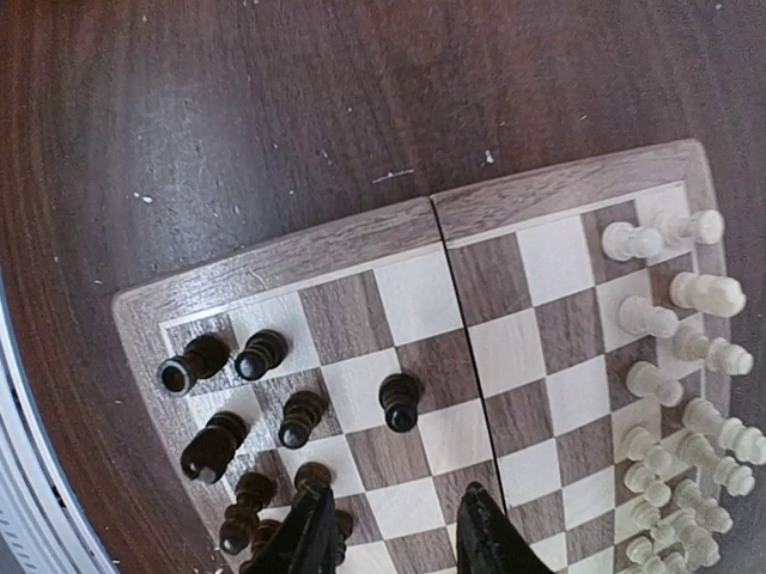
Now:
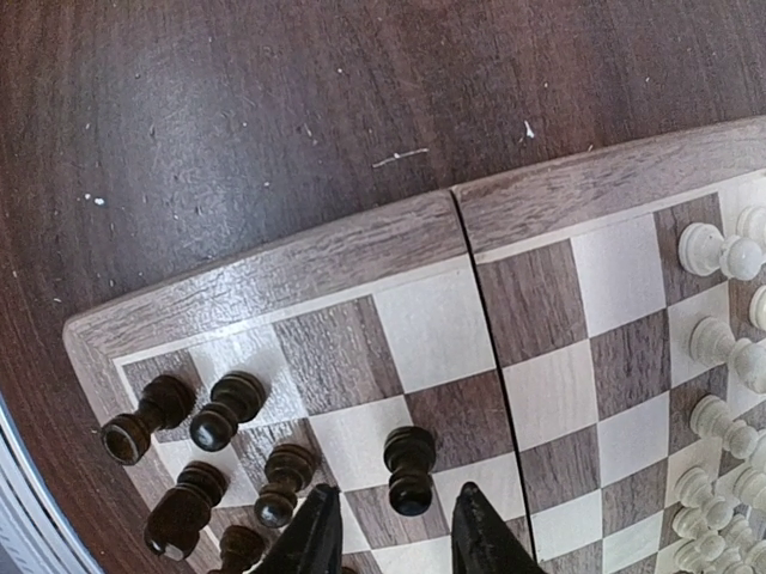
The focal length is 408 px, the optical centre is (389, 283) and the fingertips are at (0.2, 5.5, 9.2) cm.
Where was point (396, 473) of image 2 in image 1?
[390, 400]
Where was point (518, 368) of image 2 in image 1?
[480, 328]
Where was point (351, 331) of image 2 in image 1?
[356, 297]
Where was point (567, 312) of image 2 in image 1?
[516, 286]
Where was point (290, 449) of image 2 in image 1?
[304, 393]
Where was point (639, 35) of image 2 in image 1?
[578, 83]
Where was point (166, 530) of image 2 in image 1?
[203, 455]
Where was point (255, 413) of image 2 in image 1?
[280, 361]
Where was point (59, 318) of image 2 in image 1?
[98, 297]
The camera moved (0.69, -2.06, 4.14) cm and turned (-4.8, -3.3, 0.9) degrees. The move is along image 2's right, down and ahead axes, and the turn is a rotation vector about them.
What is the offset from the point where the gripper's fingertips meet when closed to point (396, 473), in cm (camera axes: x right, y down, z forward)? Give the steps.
Same point in image 1: (390, 400)
Lens distortion: too large to triangulate
Depth ≈ 9.9 cm
Right of the camera ≈ 0.2 cm
Down from the camera ≈ 5.0 cm
From the fingertips = (right, down, depth) - fingertips = (0.2, 5.0, 9.9) - (0.2, 5.5, 9.2) = (0.0, -0.5, 0.7) cm
Between the fingers? maybe
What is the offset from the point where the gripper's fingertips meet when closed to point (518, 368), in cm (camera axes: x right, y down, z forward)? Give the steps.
Same point in image 1: (480, 328)
Lens distortion: small
Without the rotation = (480, 328) rotated by (4.8, 3.3, -0.9) degrees = (505, 292)
Parallax in y = 292 - 368 = -76 px
Pixels from centre = 292 - 283 = 9 px
Depth = (focal length * move down - pixels from centre * move ahead) / parallax = (408 * (-2.06) - 9 * 4.14) / (-76) = (-840.48 - 37.26) / (-76) = -877.74 / (-76) = 11.5 cm
Right of the camera ≈ 3.8 cm
Down from the camera ≈ 2.5 cm
From the fingertips = (right, down, depth) - fingertips = (3.8, 2.5, 11.5) - (0.2, 5.5, 9.2) = (3.6, -3.0, 2.3) cm
Between the fingers? no
